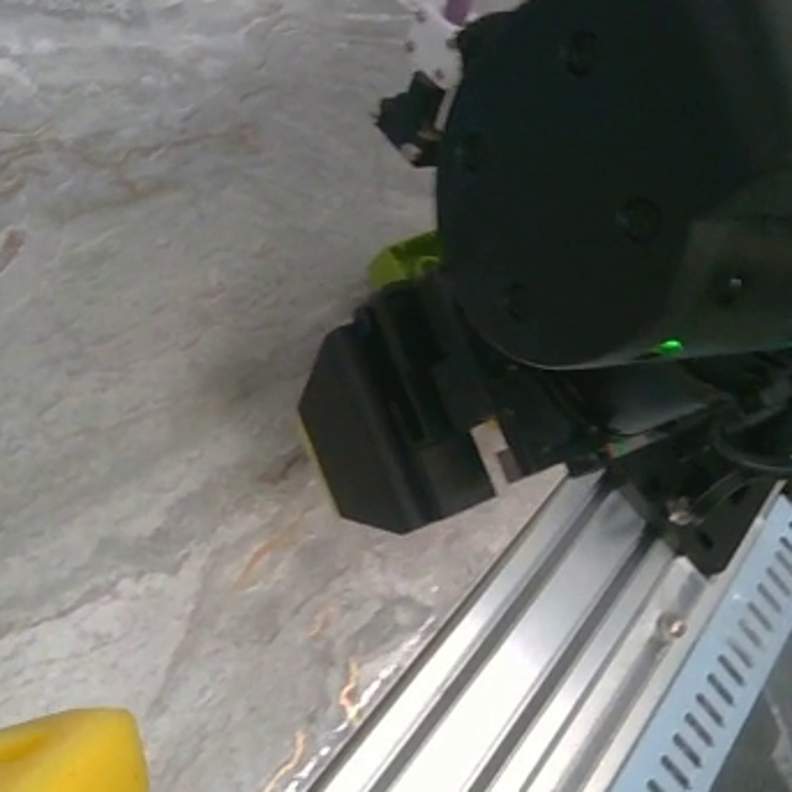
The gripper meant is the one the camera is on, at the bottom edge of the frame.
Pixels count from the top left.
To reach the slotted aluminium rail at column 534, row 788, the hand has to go right.
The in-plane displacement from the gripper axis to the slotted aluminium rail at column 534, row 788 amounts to 0.018 meters right and 0.195 meters down.
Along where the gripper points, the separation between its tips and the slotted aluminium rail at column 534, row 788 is 0.173 meters.
